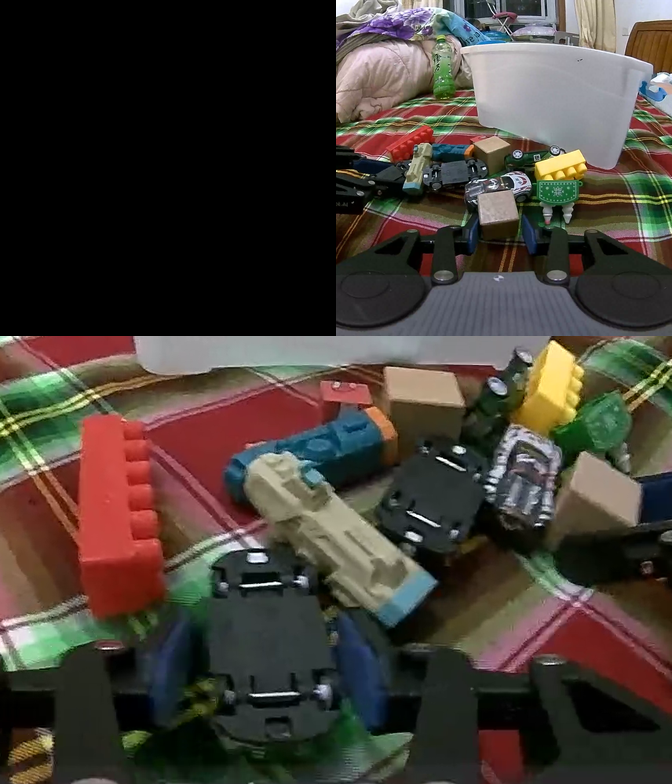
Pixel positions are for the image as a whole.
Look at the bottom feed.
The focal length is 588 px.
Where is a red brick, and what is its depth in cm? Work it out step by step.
Pixel: (117, 510)
Endpoints: (78, 518), (157, 510)
Span in the image = sqrt((157 - 78)^2 + (518 - 510)^2) = 79 px
Real span ≈ 2.3 cm
Depth = focal length * real span / span in the image = 588 * 2.3 / 79 = 17.1 cm
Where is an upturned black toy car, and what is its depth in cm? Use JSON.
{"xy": [266, 625], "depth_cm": 14.2}
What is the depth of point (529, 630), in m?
0.17
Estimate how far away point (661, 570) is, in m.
0.15
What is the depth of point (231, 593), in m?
0.15
